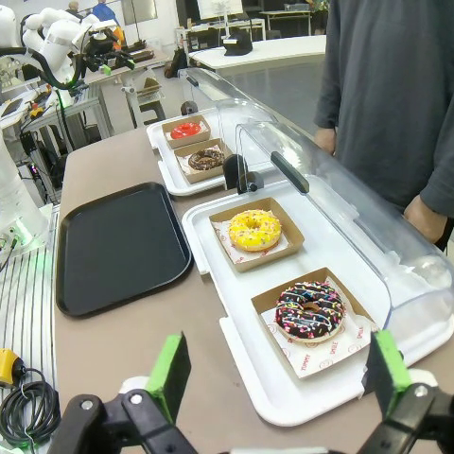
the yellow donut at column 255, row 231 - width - 8.9 cm
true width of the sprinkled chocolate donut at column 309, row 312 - 9.3 cm
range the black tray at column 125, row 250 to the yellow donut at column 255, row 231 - 26.2 cm
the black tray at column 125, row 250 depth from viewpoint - 62.4 cm
